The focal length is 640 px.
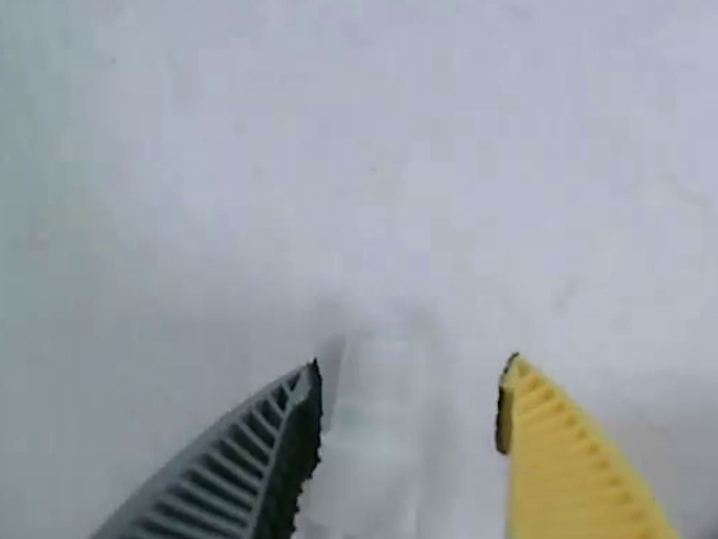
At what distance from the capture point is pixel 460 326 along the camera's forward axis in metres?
0.15

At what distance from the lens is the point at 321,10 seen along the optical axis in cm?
14.6

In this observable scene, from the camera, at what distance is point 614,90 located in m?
0.14

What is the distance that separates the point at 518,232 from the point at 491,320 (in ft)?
0.07

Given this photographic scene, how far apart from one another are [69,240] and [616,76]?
132 millimetres

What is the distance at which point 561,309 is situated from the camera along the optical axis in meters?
0.15

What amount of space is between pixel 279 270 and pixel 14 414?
74 millimetres

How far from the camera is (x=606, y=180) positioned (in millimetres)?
145

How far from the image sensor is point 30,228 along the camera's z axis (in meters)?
0.15

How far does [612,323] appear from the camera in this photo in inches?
5.75

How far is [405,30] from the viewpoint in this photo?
0.15 meters

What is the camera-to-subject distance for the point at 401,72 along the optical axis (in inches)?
5.74

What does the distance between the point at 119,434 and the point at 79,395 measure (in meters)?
0.01

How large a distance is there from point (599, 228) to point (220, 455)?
9.7cm

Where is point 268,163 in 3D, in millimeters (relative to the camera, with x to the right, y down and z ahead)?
(-21, -25, 147)

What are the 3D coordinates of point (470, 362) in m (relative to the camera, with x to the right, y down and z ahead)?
(0.026, 0.022, 0.148)

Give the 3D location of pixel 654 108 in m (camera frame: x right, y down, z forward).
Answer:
(0.067, -0.036, 0.144)

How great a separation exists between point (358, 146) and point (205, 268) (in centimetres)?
4.6
